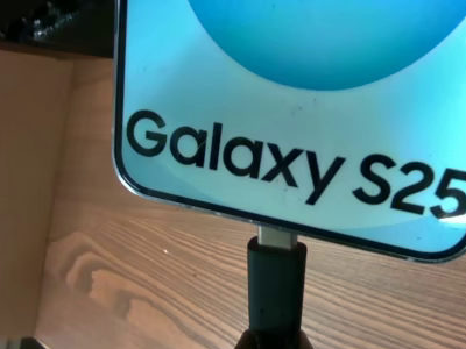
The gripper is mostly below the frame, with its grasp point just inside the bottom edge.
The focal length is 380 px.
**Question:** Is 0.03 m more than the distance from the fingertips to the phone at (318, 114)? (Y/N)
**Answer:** N

